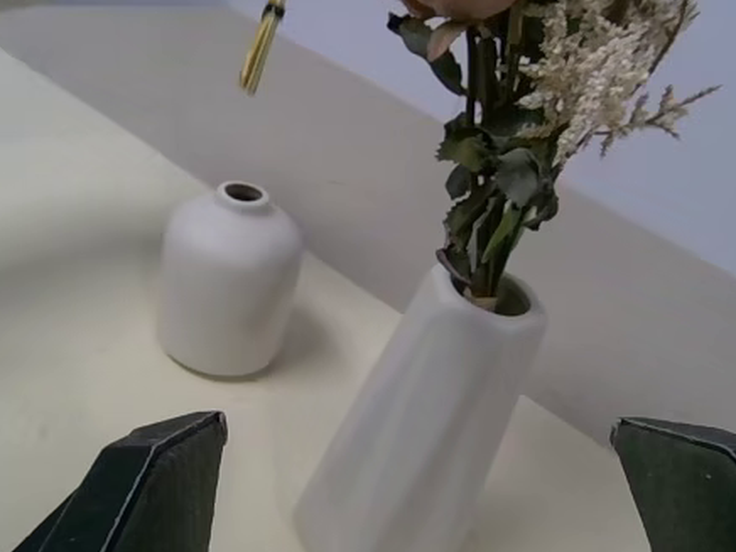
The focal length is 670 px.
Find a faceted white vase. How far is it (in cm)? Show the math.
Location: (389, 502)
Edges: (355, 402), (488, 465)
Apparent size = √((488 − 355)² + (465 − 402)²) = 147 px
Real size ≈ 5.9 cm
Distance from the camera = focal length × real size / apparent size = 670 × 5.9 / 147 = 26.9 cm
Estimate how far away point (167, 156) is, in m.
0.567
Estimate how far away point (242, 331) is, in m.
0.360
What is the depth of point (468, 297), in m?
0.234
